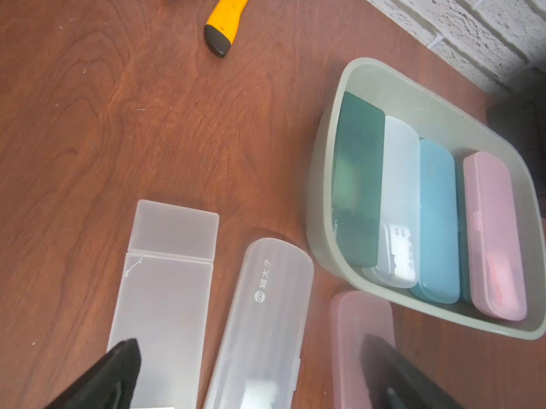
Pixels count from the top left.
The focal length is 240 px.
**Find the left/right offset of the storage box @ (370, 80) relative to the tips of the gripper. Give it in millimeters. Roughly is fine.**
right: 149 mm

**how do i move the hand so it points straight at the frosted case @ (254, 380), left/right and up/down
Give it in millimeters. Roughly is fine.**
right: 1 mm; down: 137 mm

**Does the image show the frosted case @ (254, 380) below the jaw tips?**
yes

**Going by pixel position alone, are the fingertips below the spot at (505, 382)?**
no

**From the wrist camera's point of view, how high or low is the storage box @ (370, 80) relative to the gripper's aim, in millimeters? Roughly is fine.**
up: 87 mm

